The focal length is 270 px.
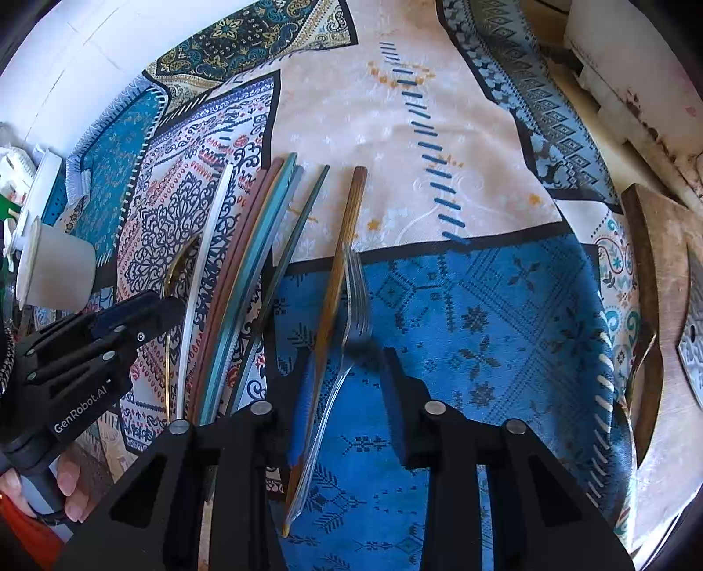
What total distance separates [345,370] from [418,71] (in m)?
0.198

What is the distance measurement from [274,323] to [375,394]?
65 mm

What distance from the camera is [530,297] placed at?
114 mm

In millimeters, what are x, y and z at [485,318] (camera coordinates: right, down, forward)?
(69, 14, 118)

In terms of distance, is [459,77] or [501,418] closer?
[501,418]

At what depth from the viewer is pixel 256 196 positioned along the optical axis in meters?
0.154

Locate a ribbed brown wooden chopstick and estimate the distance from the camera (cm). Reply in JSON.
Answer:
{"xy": [345, 246], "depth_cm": 13.8}

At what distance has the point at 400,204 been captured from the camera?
13.8 centimetres

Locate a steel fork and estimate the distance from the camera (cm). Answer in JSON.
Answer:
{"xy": [355, 303], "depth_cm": 12.9}

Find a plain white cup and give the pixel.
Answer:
(57, 268)

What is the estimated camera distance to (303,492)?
12.0 centimetres

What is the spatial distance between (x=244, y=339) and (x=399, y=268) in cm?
9.3

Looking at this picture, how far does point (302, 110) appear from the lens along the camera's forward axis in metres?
0.164

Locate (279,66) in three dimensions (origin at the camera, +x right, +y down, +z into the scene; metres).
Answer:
(-0.060, -0.208, 0.183)

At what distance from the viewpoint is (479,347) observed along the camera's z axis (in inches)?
4.60

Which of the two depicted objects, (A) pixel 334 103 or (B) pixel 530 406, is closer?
(B) pixel 530 406

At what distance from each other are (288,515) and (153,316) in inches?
5.53

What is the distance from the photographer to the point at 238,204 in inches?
6.37

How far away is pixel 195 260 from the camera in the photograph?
0.537 ft

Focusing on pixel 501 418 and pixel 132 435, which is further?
pixel 132 435
